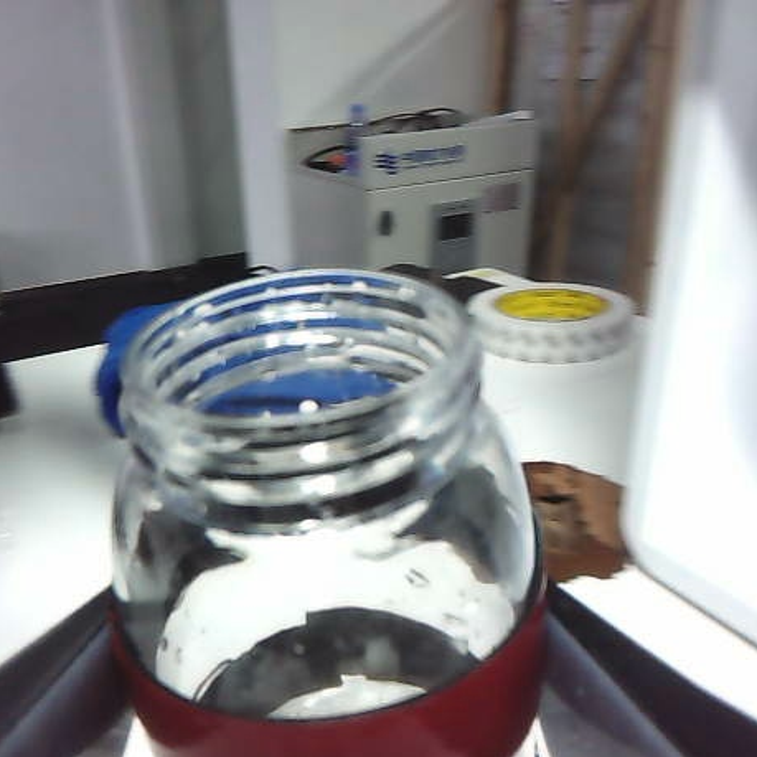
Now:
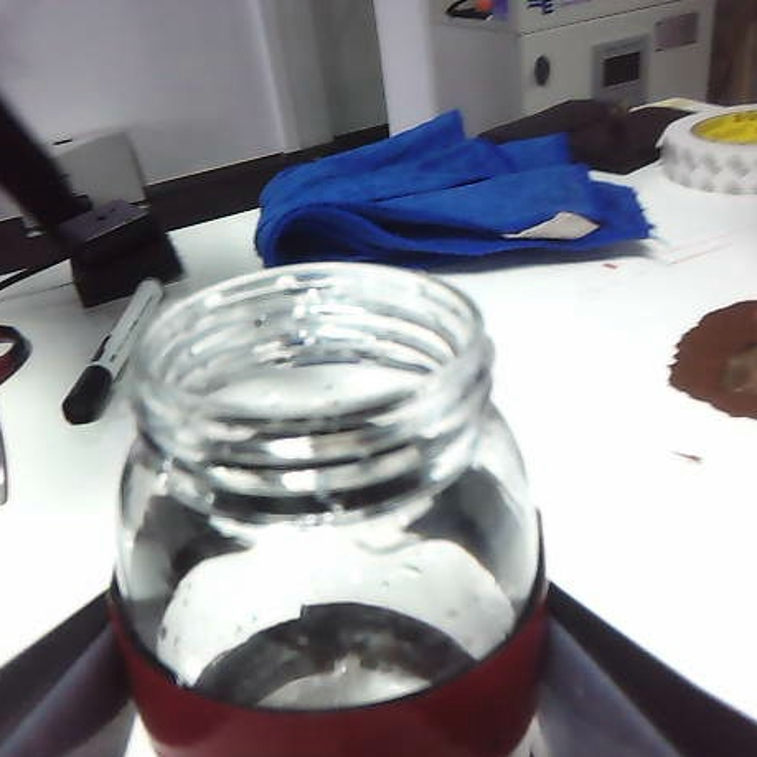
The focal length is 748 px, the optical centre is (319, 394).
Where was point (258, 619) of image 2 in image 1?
moved
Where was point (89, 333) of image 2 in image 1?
out of view
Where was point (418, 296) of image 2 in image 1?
moved
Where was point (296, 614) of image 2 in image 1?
moved
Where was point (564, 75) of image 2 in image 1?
[405, 229]
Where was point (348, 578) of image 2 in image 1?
moved
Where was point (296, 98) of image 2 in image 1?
[161, 220]
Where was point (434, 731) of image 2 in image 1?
on the gripper
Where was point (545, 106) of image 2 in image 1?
[388, 253]
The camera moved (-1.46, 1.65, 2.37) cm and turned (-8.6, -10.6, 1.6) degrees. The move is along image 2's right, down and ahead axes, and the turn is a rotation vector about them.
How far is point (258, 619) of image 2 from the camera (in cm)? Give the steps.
In image 1: it moved, so can't triangulate
Estimated depth ~ 7.3 cm
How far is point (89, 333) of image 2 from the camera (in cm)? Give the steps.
In image 1: out of view, so can't triangulate
Estimated depth ~ 43.5 cm
